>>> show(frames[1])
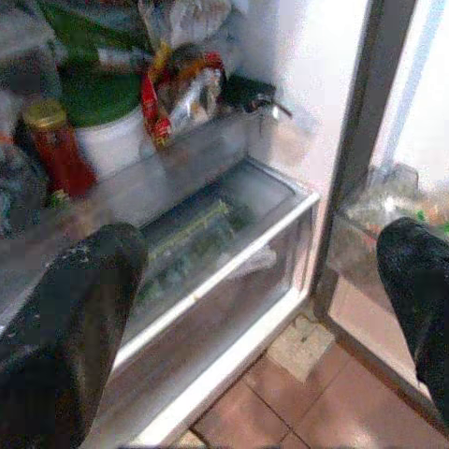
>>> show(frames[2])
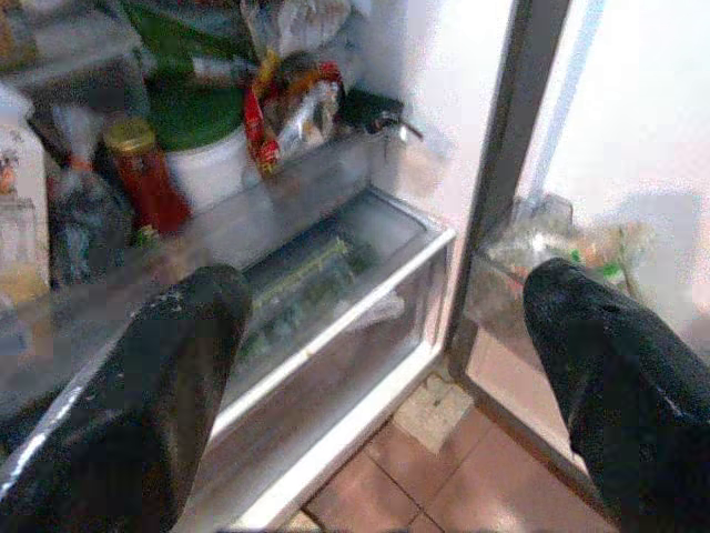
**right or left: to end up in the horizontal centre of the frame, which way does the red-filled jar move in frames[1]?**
Right

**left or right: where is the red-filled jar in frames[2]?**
Left

